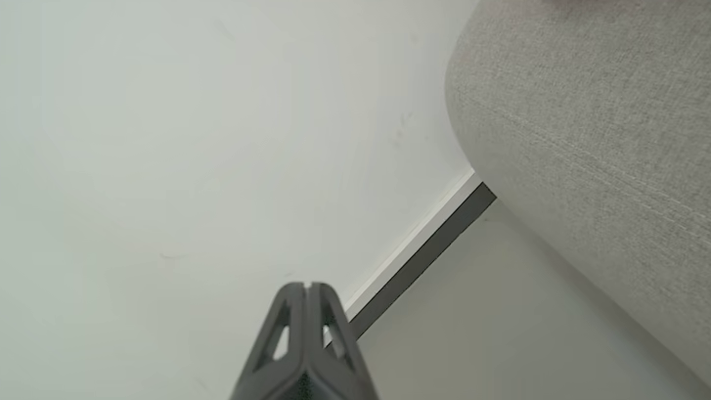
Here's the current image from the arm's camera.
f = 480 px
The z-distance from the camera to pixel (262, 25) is 63 cm.
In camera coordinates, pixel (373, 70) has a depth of 68 cm.
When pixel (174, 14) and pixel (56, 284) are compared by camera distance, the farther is pixel (56, 284).
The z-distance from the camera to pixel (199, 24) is 61 cm.
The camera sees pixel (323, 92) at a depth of 68 cm.
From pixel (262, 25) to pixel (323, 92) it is 11 cm.
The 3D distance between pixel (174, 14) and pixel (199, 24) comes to 3 cm.
